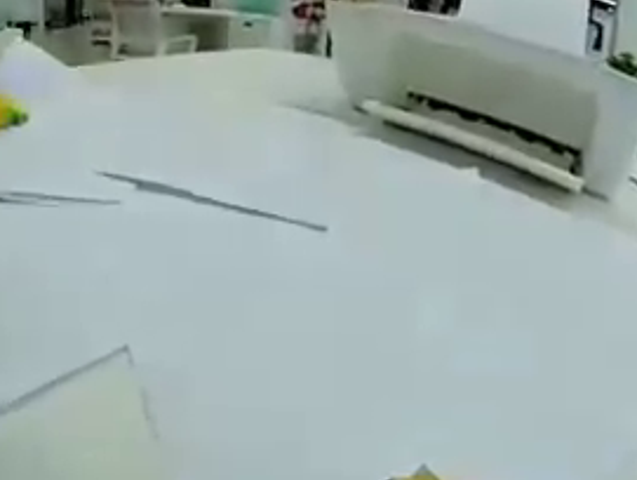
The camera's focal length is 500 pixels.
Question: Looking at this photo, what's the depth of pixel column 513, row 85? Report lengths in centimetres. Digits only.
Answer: 54.6

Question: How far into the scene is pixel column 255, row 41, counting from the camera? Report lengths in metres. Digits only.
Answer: 3.737

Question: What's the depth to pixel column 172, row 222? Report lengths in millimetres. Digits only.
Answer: 290

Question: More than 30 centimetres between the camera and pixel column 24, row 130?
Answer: yes

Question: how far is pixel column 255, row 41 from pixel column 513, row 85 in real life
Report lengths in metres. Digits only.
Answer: 3.554

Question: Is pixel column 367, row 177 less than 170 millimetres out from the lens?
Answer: no

